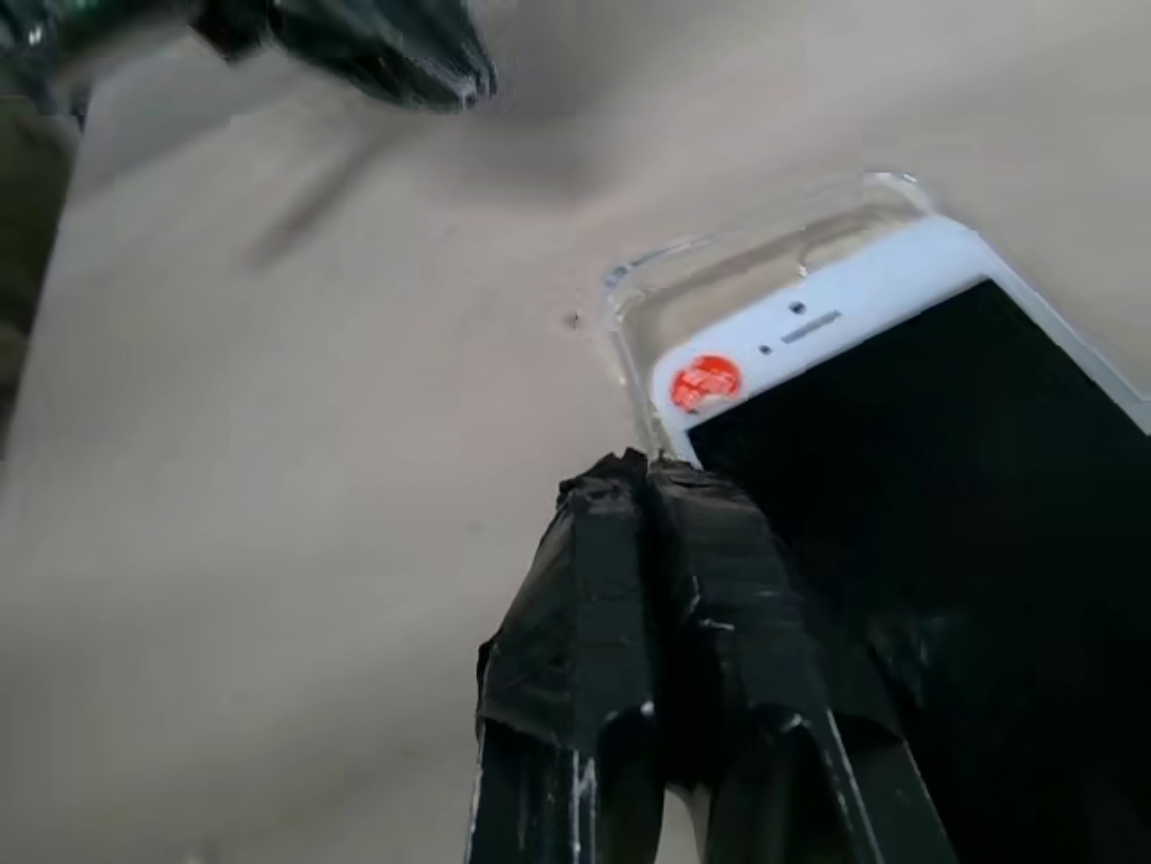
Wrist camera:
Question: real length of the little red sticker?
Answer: 1.2 cm.

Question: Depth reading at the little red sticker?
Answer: 12.3 cm.

